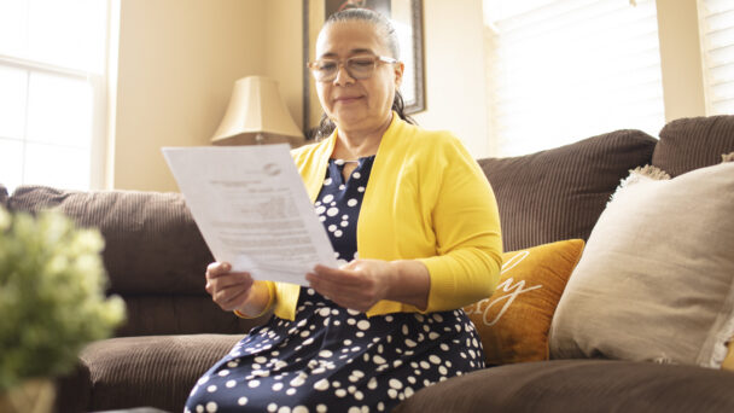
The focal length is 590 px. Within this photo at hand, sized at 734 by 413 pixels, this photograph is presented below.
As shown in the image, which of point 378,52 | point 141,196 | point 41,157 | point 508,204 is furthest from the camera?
point 41,157

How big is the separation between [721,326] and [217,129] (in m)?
2.83

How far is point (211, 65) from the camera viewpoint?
3471mm

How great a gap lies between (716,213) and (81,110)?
9.87 ft

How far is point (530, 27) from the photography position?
97.6 inches

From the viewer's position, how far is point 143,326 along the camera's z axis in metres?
1.80

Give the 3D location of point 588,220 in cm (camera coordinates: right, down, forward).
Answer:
(52, 3, 140)

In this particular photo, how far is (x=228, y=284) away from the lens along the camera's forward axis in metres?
1.06

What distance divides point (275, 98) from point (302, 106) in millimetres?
223

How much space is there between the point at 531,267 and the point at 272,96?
2215mm

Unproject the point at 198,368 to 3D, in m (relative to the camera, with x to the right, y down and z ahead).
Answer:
(-0.40, 0.39, 1.41)

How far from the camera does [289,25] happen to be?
11.6ft

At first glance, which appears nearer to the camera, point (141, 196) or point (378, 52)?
point (378, 52)

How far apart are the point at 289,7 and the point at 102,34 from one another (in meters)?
1.06

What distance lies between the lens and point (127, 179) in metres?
3.10

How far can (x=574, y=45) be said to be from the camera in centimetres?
234

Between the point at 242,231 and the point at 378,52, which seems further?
the point at 378,52

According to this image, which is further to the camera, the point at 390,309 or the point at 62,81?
the point at 62,81

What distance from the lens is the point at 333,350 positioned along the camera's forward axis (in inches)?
39.6

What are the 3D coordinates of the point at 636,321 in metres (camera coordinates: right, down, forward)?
(0.48, 0.20, 1.05)

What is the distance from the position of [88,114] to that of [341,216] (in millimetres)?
2477

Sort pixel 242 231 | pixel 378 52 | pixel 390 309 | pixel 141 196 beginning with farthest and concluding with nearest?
pixel 141 196 > pixel 378 52 > pixel 390 309 > pixel 242 231

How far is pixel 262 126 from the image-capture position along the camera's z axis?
3.07 m
